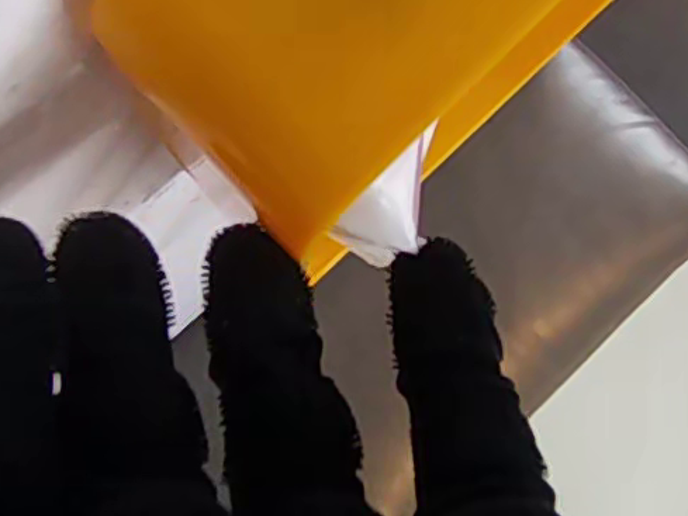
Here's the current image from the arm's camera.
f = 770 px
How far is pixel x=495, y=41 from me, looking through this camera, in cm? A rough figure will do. About 13 cm.
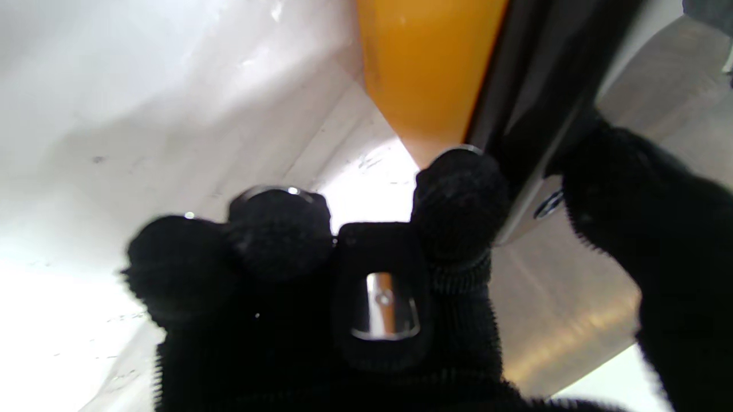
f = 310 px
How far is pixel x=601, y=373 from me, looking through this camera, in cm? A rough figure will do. About 29 cm.
